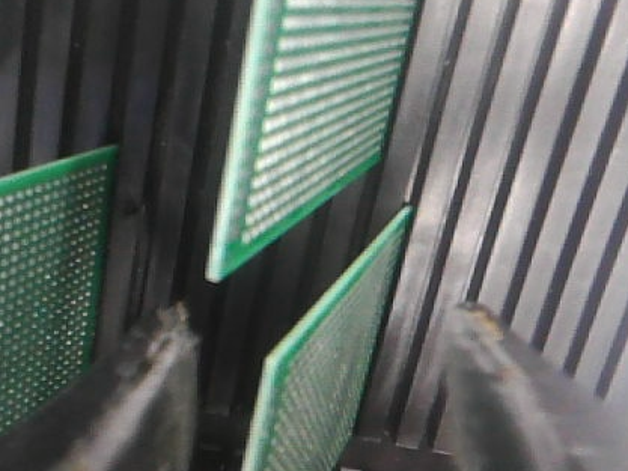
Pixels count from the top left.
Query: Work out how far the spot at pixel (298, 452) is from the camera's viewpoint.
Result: 14.1 centimetres
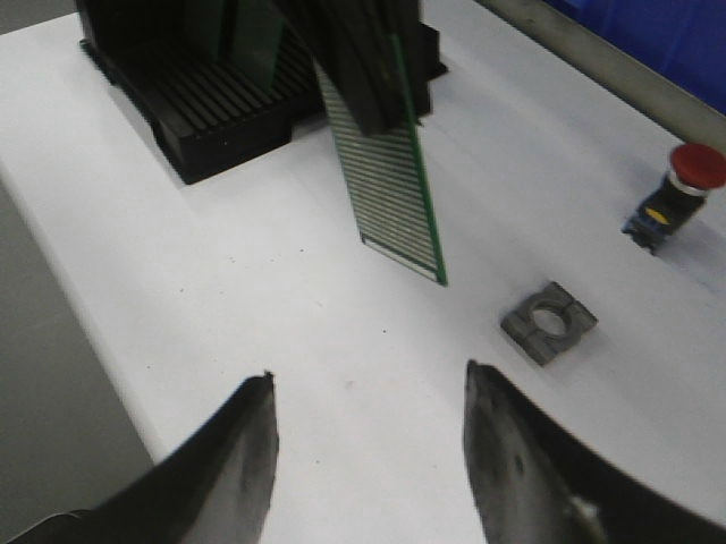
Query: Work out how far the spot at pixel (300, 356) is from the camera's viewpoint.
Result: 33.5 centimetres
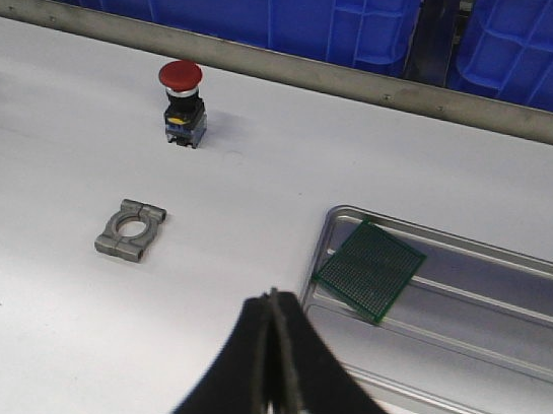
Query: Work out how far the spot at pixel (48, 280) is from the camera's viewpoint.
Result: 37.3 centimetres
